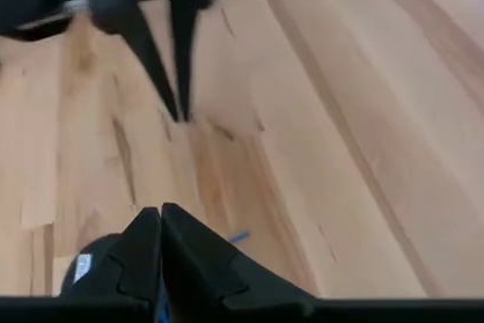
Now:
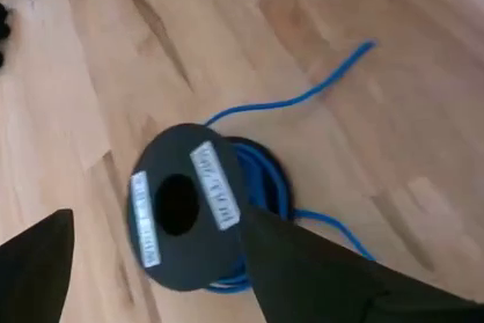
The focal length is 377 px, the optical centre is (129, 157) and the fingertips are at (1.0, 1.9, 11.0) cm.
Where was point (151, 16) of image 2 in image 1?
[123, 144]
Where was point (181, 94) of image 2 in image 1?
[127, 210]
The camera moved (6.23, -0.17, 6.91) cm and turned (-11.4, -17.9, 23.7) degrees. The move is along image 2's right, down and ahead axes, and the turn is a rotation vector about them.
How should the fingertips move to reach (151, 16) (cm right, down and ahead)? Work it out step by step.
In image 1: (123, 144)
Lens distortion: small
With the camera's turn undone = (123, 144) rotated by (11.4, 17.9, -23.7) degrees = (221, 45)
Disparity in x = 221 − 151 = 70 px
Pixels from centre = 221 − 129 = 92 px
Depth = (focal length × move right − pixels from centre × move ahead) ÷ disparity = (377 × 6.23 − 92 × 6.91) ÷ 70 = (2348.71 − 635.72) ÷ 70 = 1712.99 ÷ 70 = 24.5 cm
Right of the camera = (x − centre x) × depth ÷ focal length = (151 − 129) × 24.5 ÷ 377 = 1.4 cm
Down from the camera = (y − centre y) × depth ÷ focal length = (16 − 157) × 24.5 ÷ 377 = -9.2 cm
Offset = (right, down, depth) − fingertips = (1.4, -9.2, 24.5) − (1.0, 1.9, 11.0) = (0.4, -11.1, 13.5) cm
Is that point where the fingertips would close? no
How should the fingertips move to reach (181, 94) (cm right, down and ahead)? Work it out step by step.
In image 1: (127, 210)
Lens distortion: small
With the camera's turn undone = (127, 210) rotated by (11.4, 17.9, -23.7) degrees = (252, 108)
Disparity in x = 252 − 181 = 71 px
Pixels from centre = 252 − 129 = 123 px
Depth = (focal length × move right − pixels from centre × move ahead) ÷ disparity = (377 × 6.23 − 123 × 6.91) ÷ 71 = (2348.71 − 849.93) ÷ 71 = 1498.78 ÷ 71 = 21.1 cm
Right of the camera = (x − centre x) × depth ÷ focal length = (181 − 129) × 21.1 ÷ 377 = 2.9 cm
Down from the camera = (y − centre y) × depth ÷ focal length = (94 − 157) × 21.1 ÷ 377 = -3.5 cm
Offset = (right, down, depth) − fingertips = (2.9, -3.5, 21.1) − (1.0, 1.9, 11.0) = (1.9, -5.4, 10.1) cm
Is that point where the fingertips would close? no
